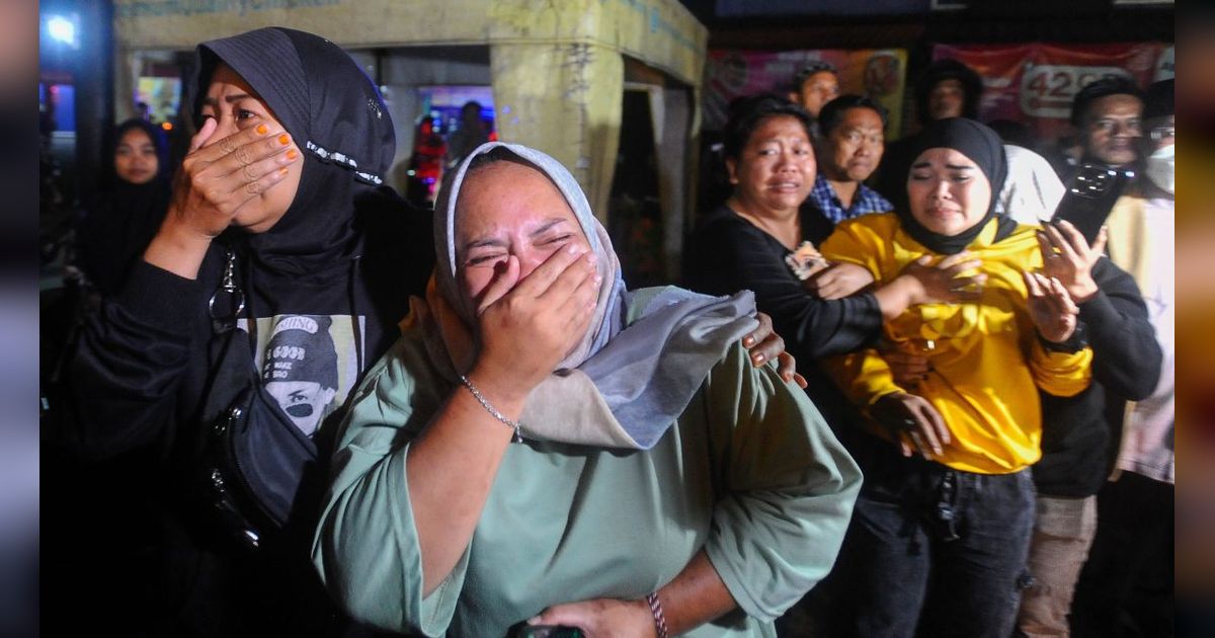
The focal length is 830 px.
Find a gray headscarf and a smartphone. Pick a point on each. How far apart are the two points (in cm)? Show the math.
Gray headscarf: at (613, 346), depth ≈ 120.7 cm
Smartphone: at (1091, 198), depth ≈ 155.1 cm
Gap across the image ≈ 94.1 cm
Depth gap = 155.1 − 120.7 = 34.4 cm
Straight-line distance = √(gap across the image² + depth gap²) = √(94.1² + 34.4²) = 100.2 cm
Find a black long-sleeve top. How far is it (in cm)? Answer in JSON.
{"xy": [1111, 384], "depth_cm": 156.9}
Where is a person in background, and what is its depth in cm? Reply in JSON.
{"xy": [791, 255], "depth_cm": 170.8}
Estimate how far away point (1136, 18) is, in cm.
152.7
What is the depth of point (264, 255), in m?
1.349
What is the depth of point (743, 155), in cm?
172.9
